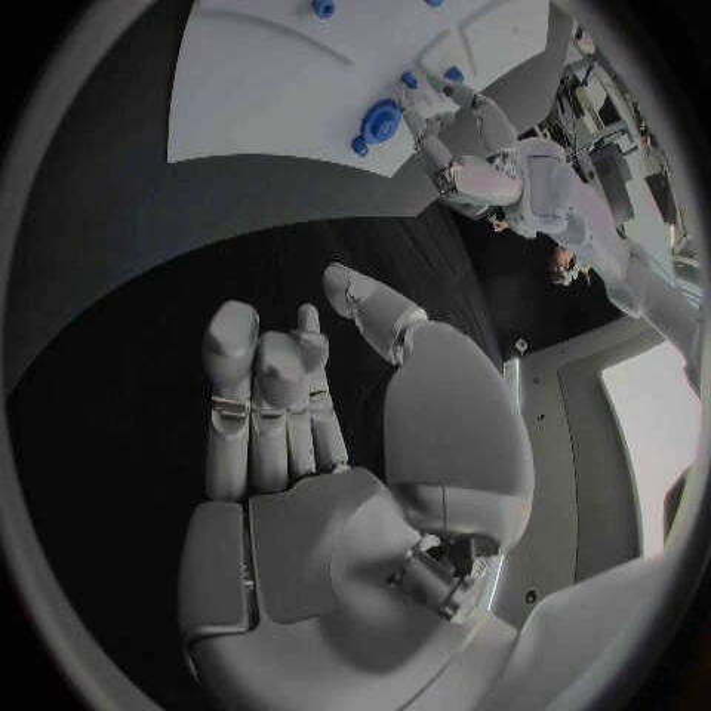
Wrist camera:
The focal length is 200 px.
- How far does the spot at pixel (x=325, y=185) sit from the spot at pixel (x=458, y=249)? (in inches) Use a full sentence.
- The segment joining the spot at pixel (x=458, y=249) and the spot at pixel (x=325, y=185) has a length of 106.3 in.
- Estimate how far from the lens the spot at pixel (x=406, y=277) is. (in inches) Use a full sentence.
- The distance from the camera to the spot at pixel (x=406, y=277) is 55.0 in.
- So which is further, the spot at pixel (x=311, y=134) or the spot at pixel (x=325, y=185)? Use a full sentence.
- Of the spot at pixel (x=311, y=134) and the spot at pixel (x=325, y=185), the camera is farther from the spot at pixel (x=325, y=185).
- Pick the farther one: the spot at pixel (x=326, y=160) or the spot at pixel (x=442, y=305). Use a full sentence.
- Comparing how far the spot at pixel (x=326, y=160) and the spot at pixel (x=442, y=305) are from the camera, the farther is the spot at pixel (x=442, y=305).
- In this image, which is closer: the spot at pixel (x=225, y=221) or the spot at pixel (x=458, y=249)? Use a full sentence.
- Between the spot at pixel (x=225, y=221) and the spot at pixel (x=458, y=249), the one that comes first in depth is the spot at pixel (x=225, y=221).
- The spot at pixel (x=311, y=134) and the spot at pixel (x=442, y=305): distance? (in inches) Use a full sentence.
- Measured in 3D, the distance from the spot at pixel (x=311, y=134) to the spot at pixel (x=442, y=305) is 70.9 in.
